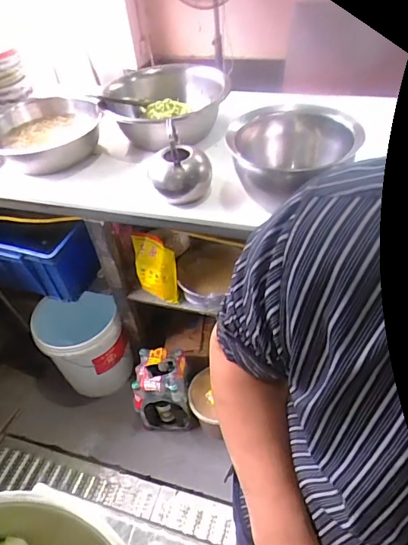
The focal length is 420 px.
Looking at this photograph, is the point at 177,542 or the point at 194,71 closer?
the point at 177,542

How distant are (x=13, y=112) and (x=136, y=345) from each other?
902 millimetres

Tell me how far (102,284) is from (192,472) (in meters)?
0.723

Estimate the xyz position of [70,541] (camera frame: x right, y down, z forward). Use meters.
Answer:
(-0.196, 0.393, 0.620)

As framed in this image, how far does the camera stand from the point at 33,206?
126.7 cm

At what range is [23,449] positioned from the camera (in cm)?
162.4

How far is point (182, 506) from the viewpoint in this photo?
1.397m

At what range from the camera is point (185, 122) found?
1166mm

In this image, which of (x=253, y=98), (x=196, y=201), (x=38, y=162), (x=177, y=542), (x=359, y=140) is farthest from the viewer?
(x=253, y=98)

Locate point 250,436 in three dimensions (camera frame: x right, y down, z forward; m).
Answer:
(0.049, 0.171, 0.442)

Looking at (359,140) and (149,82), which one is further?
(149,82)

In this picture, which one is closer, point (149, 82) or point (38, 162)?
point (38, 162)

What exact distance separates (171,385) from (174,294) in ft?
1.037

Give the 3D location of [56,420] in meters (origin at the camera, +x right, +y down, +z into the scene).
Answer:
(-0.609, 0.609, 1.748)

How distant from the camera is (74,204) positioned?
117.5 cm

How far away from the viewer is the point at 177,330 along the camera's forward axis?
5.324ft

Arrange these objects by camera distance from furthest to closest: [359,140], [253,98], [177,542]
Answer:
1. [253,98]
2. [359,140]
3. [177,542]

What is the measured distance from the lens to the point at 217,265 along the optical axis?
4.633ft

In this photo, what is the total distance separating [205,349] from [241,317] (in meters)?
1.258

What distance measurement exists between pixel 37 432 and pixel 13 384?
22.0 cm

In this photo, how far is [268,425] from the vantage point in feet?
1.440

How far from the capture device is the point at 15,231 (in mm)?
1413

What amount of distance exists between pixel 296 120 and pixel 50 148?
700 mm
